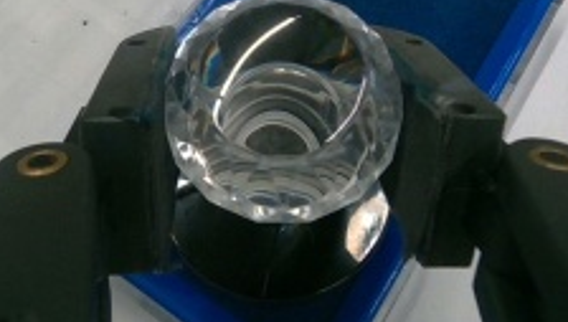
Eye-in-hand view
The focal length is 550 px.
1. Of point (323, 110) and point (546, 117), which one is farther from the camera?
(A) point (546, 117) (B) point (323, 110)
A
2. Q: distance between point (472, 31) and the stamp at (285, 122)?
(A) 79 mm (B) 294 mm (C) 152 mm
A
3. What is the Euclidean distance between point (429, 287) and point (546, 117)?
(A) 60 mm (B) 86 mm
A
4. How far off is the stamp at (285, 122) from whoever took this picture?
(A) 182 mm (B) 101 mm
B
